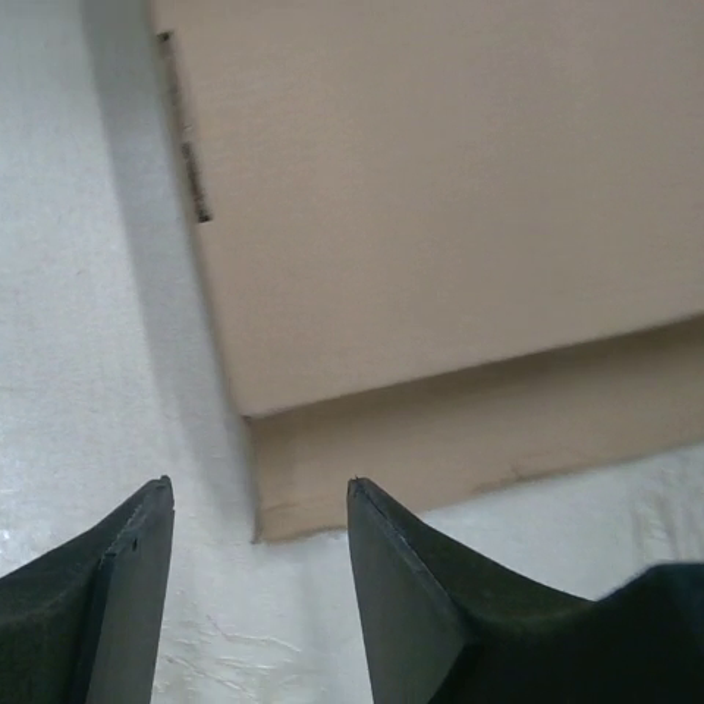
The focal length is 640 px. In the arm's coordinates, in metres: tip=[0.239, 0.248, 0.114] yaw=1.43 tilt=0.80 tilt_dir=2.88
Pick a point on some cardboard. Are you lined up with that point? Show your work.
Cardboard: pixel (519, 189)
Going straight down, the gripper lands at: (230, 421)
Offset right in the picture ≈ 0.088 m
Offset up in the picture ≈ 0.080 m
Picture right, in the arm's axes = (cos(yaw), sin(yaw)) = (cos(1.43), sin(1.43)) = (0.140, 0.990)
Picture up, in the arm's axes = (-sin(yaw), cos(yaw)) = (-0.990, 0.140)
Move = offset right × picture right + offset up × picture up = 0.088 × (0.140, 0.990) + 0.080 × (-0.990, 0.140) = (-0.067, 0.098) m
New position = tip + move = (0.239, 0.248) + (-0.067, 0.098) = (0.172, 0.346) m
Length of the move = √((-0.067)² + 0.098²) = 0.119 m
Lined up (within 0.02 m)? 0.119 ≥ 0.02, so no
